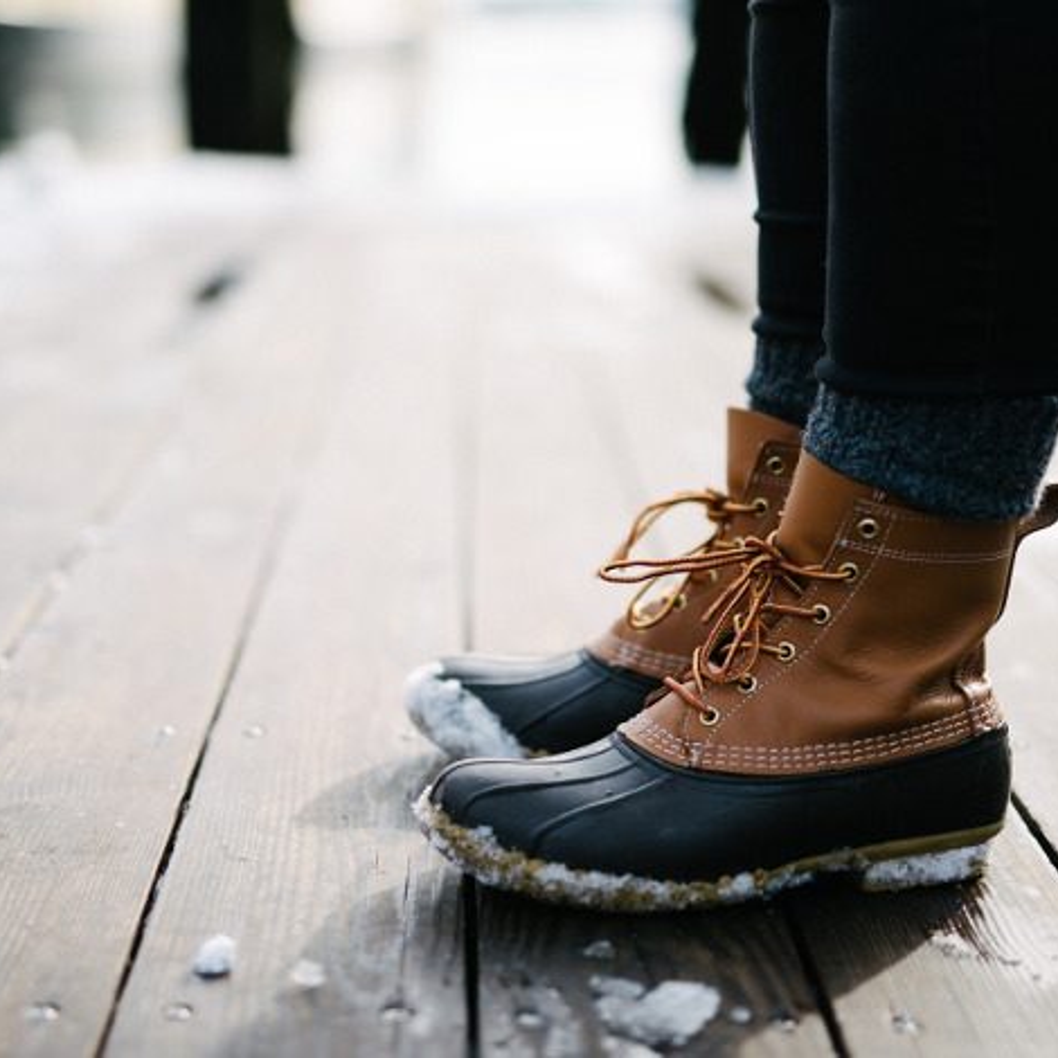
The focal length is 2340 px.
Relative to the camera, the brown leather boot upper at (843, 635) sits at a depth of 114cm.
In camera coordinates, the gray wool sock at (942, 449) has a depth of 110cm.
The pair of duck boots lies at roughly 115cm from the camera.
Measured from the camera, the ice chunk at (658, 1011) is 107cm away.
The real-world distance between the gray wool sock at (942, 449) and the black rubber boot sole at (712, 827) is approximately 21cm.
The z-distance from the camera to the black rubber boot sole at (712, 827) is 113cm.
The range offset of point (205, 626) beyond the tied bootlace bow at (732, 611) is 35cm.
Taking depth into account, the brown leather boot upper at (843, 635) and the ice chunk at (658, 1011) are 21cm apart.
